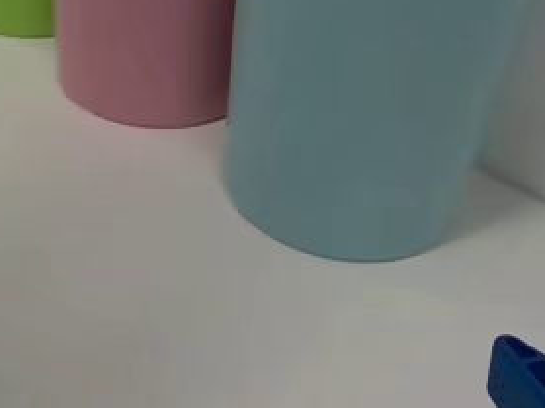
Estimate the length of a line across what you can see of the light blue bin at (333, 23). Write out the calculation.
Actual size ≈ 14.0 cm
Endpoints: (236, 17), (513, 36)
Size in pixels = √((513 - 236)² + (36 - 17)²) = 278 px
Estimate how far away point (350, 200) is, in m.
0.414
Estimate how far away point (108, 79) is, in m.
0.518
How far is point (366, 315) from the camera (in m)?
0.399
